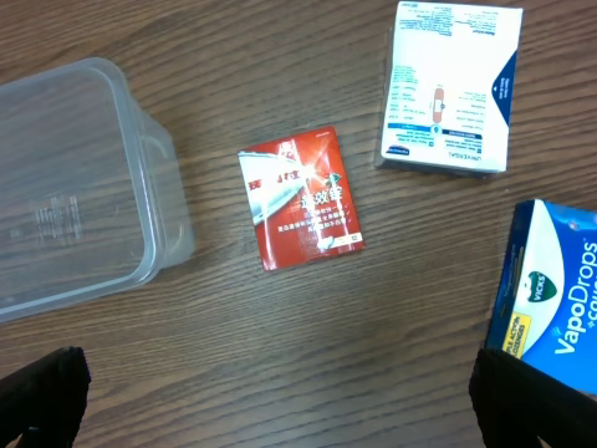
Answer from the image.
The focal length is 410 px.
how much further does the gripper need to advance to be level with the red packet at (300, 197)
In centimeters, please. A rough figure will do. 19
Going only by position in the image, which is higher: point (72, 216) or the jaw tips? point (72, 216)
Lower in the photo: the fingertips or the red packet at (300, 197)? the fingertips
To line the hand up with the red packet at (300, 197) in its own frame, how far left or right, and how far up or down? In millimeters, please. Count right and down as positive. 17, 28
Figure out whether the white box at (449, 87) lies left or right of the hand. right
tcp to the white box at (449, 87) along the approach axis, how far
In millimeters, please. 204
